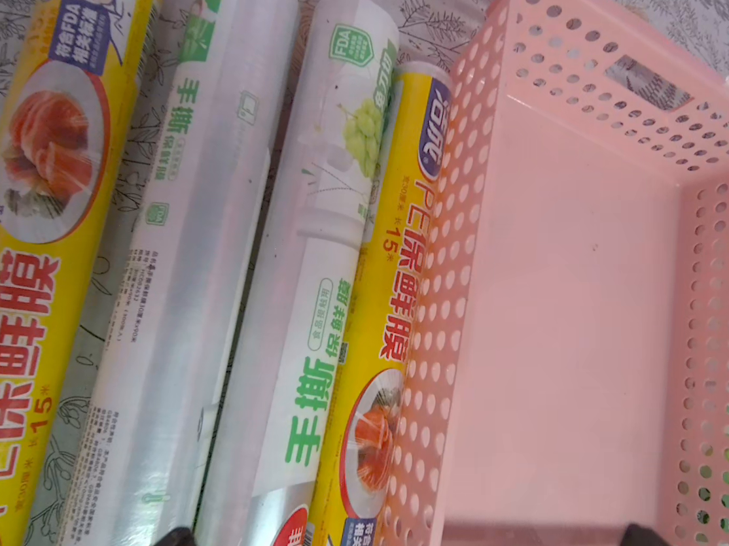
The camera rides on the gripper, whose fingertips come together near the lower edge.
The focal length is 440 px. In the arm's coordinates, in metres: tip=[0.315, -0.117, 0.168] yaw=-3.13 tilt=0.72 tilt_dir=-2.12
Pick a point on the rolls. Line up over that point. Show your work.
Rolls: at (9, 296)
Going straight down, the gripper lands at: (312, 442)
Offset right in the image ≈ -0.110 m
Offset up in the image ≈ 0.057 m
Image right, in the arm's axes = (cos(yaw), sin(yaw)) = (cos(-3.13), sin(-3.13)) = (-1.000, -0.012)
Image up, in the arm's axes = (-sin(yaw), cos(yaw)) = (0.012, -1.000)
Move = offset right · image right + offset up · image up = -0.110 · (-1.000, -0.012) + 0.057 · (0.012, -1.000) = (0.111, -0.056) m
New position = tip + move = (0.315, -0.117) + (0.111, -0.056) = (0.426, -0.173) m
Distance to move = √(0.111² + (-0.056)²) = 0.124 m
Lined up already (within 0.02 m)? 0.124 ≥ 0.02, so no
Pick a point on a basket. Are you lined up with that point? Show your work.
Basket: at (586, 296)
Going straight down, the gripper lands at: (312, 442)
Offset right in the image ≈ 0.205 m
Offset up in the image ≈ 0.075 m
Image right, in the arm's axes = (cos(yaw), sin(yaw)) = (cos(-3.13), sin(-3.13)) = (-1.000, -0.012)
Image up, in the arm's axes = (-sin(yaw), cos(yaw)) = (0.012, -1.000)
Move = offset right · image right + offset up · image up = 0.205 · (-1.000, -0.012) + 0.075 · (0.012, -1.000) = (-0.204, -0.077) m
New position = tip + move = (0.315, -0.117) + (-0.204, -0.077) = (0.111, -0.194) m
Distance to move = √((-0.204)² + (-0.077)²) = 0.218 m
Lined up (within 0.02 m)? 0.218 ≥ 0.02, so no
